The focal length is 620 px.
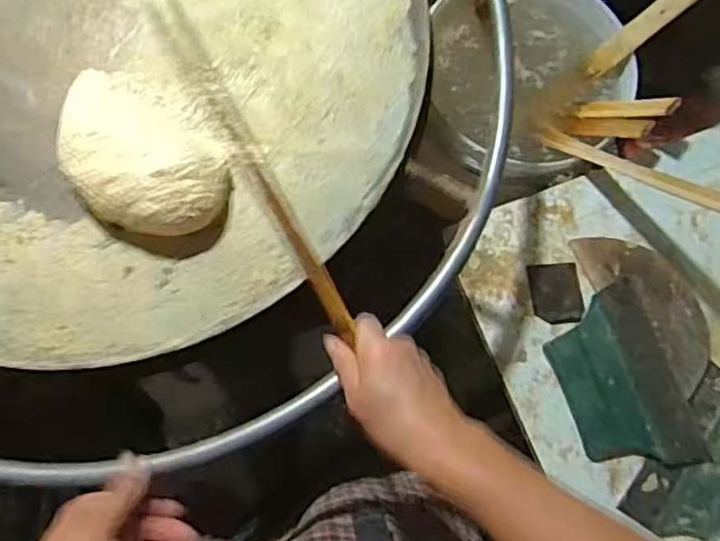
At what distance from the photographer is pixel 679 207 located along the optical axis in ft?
2.583

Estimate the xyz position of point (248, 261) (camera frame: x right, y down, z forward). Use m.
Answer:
(-0.097, -0.009, 0.530)

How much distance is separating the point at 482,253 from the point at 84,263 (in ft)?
1.450

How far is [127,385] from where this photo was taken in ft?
4.294

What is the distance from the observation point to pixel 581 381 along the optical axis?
716 mm

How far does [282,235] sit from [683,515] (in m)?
0.521

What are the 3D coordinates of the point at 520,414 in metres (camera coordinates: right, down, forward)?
(0.173, 0.154, 0.716)

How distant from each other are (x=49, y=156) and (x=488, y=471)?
0.440 metres

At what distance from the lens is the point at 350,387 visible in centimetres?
48.0

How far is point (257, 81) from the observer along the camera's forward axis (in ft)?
1.833

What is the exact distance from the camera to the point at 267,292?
531 mm

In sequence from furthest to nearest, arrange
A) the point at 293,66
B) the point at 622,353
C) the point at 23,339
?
the point at 622,353
the point at 293,66
the point at 23,339

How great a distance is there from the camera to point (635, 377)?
2.403 feet

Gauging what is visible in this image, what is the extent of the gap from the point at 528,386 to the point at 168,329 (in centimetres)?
40.5

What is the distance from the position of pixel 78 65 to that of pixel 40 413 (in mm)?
977

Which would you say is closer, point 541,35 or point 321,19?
point 321,19

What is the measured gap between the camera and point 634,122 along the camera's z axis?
0.768 metres

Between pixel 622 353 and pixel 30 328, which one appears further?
pixel 622 353

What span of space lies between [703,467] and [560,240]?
0.283 meters

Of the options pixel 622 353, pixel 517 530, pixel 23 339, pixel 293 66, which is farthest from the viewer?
pixel 622 353

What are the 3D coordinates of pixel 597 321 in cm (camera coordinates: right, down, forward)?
(26.6, 5.3, 73.6)

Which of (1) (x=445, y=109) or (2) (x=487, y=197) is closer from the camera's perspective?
(2) (x=487, y=197)

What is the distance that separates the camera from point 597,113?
2.687ft
